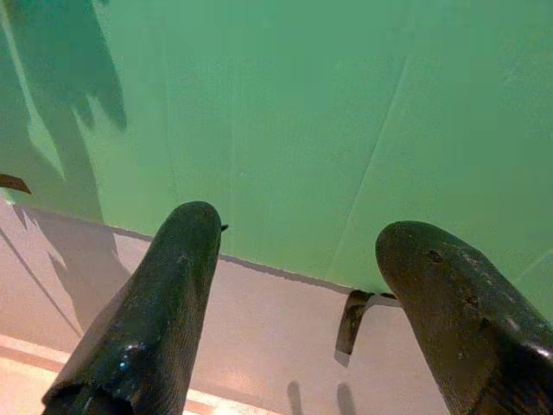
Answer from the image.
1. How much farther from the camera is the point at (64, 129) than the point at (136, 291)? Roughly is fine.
About 15 cm
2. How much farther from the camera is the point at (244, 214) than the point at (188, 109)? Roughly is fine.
About 5 cm
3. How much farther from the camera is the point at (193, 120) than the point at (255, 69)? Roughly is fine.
About 3 cm
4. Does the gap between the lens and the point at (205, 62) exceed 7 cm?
Yes
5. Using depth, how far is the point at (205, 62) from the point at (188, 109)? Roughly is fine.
About 3 cm
